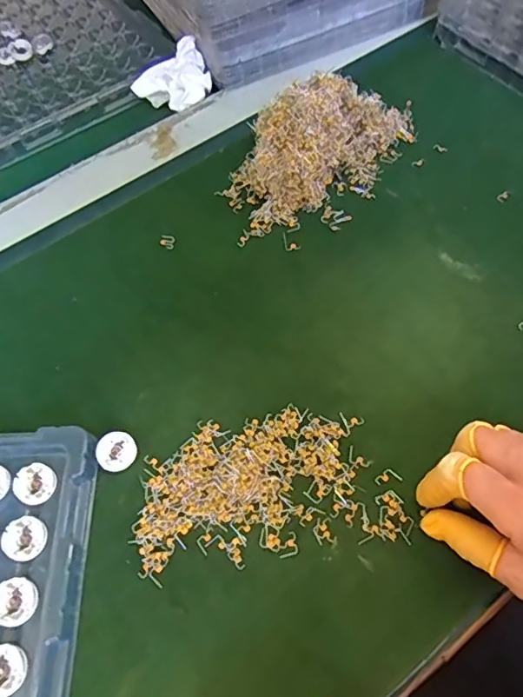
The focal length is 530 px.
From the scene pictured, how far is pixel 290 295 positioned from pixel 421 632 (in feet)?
0.723

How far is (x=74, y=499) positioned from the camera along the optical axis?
12.10 inches

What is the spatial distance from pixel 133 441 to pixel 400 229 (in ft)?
0.818

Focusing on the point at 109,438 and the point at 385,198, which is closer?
the point at 109,438

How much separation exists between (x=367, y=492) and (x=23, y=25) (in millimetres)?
617

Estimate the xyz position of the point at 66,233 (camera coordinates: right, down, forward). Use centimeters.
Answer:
(-15.5, -9.1, 42.0)

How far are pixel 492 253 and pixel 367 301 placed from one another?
0.335 ft

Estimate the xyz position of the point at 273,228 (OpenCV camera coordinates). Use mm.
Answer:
(9, -93, 410)

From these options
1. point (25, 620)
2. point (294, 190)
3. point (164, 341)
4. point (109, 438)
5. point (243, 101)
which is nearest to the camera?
point (25, 620)

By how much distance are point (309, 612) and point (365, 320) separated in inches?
7.29

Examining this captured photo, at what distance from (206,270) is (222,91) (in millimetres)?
212

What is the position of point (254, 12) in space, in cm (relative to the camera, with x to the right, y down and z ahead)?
(-0.6, -29.0, 45.7)

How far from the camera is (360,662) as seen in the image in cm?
26.7

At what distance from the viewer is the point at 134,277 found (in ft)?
1.294

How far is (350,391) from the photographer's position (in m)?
0.339

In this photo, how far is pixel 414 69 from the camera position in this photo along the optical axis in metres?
0.492

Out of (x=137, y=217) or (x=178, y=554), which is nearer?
(x=178, y=554)

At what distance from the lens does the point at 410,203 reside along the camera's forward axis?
16.41 inches

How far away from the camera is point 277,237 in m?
0.405

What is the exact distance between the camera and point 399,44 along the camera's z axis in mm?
521

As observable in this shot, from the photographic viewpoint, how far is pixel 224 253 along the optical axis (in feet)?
1.312

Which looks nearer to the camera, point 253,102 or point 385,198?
point 385,198

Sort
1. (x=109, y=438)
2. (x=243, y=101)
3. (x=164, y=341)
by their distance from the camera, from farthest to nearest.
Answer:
(x=243, y=101) > (x=164, y=341) > (x=109, y=438)
